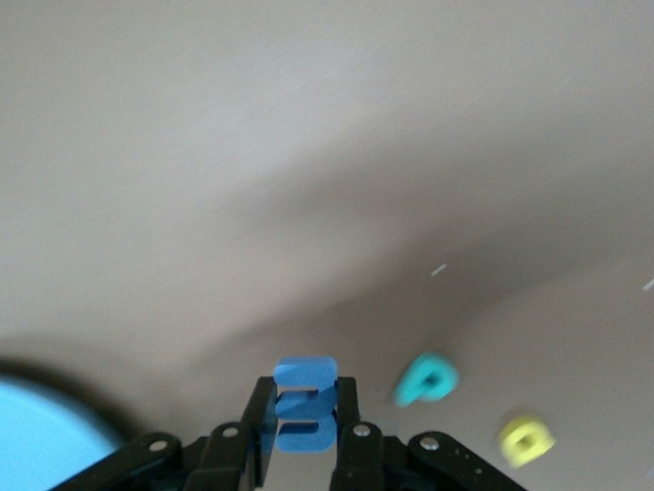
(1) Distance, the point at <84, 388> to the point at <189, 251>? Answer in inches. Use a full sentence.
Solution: As the crow flies, the point at <84, 388> to the point at <189, 251> is 4.4 in.
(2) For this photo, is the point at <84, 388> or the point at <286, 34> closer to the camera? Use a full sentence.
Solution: Out of the point at <84, 388> and the point at <286, 34>, closest to the camera is the point at <286, 34>.
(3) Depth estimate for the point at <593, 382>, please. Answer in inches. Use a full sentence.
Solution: The z-distance from the camera to the point at <593, 382> is 9.4 in.
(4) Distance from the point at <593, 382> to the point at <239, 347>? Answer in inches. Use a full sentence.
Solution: Taking depth into account, the point at <239, 347> and the point at <593, 382> are 8.4 in apart.
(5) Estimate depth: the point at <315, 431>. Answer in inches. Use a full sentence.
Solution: The distance from the camera to the point at <315, 431> comes out to 5.8 in.
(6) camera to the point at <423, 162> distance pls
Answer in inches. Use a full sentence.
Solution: The distance between the lens and the point at <423, 162> is 8.2 in.
